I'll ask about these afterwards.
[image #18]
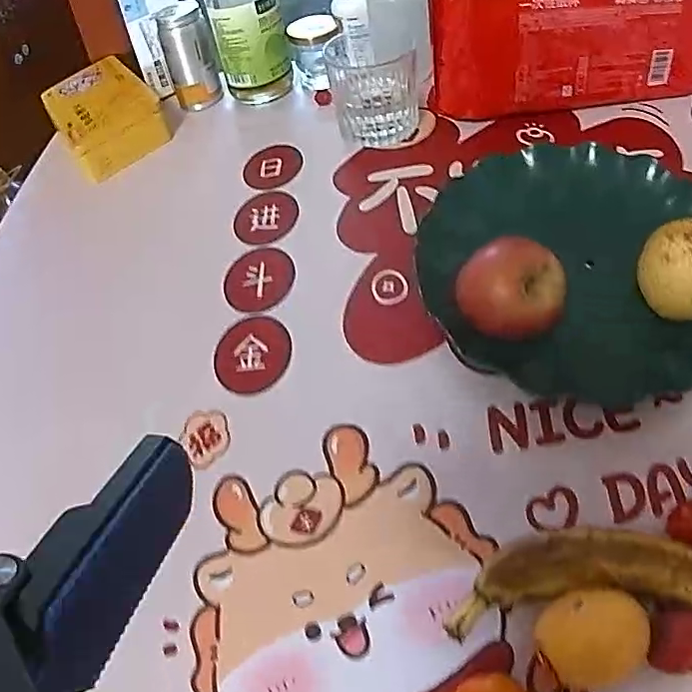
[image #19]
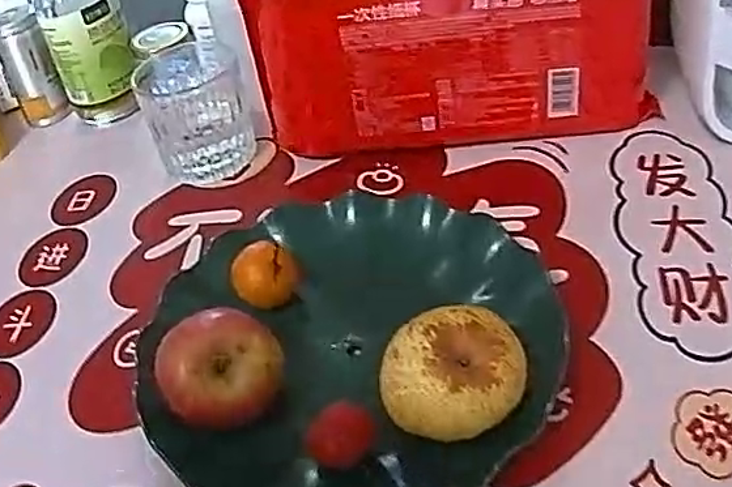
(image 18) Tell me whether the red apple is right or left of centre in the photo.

Right.

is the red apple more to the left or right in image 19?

Left.

